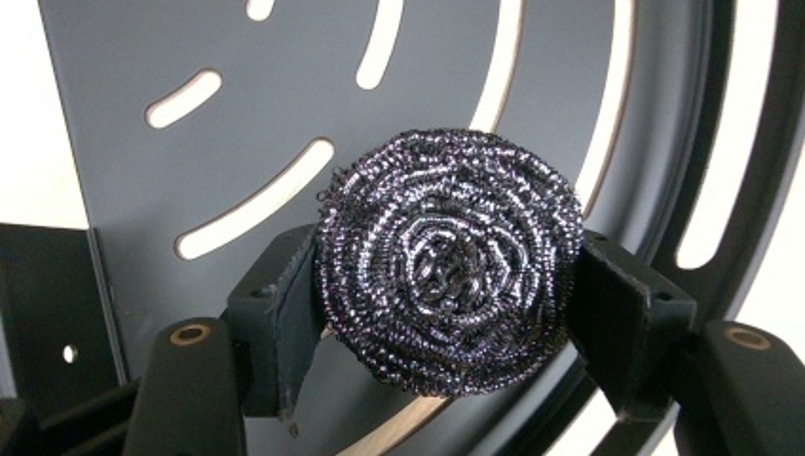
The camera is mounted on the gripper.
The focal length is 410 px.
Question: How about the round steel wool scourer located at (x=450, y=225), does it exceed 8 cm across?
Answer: no

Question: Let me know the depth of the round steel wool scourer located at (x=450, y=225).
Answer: 72 mm

